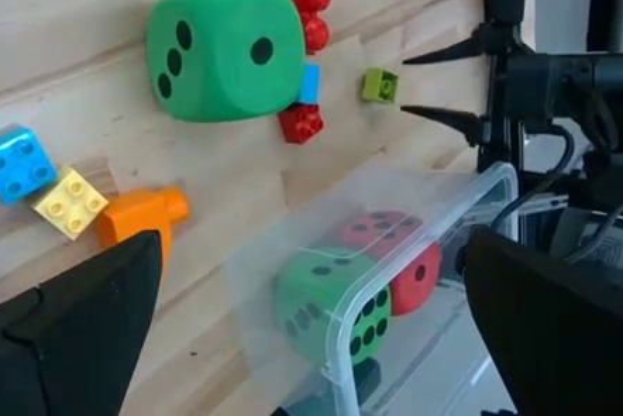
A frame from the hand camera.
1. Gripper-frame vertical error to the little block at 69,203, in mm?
Down 59 mm
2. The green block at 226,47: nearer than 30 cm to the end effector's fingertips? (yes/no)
Yes
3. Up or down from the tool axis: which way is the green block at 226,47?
Up
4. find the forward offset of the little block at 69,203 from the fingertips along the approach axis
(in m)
Roughly 0.152 m
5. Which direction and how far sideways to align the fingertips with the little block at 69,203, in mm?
Left 130 mm
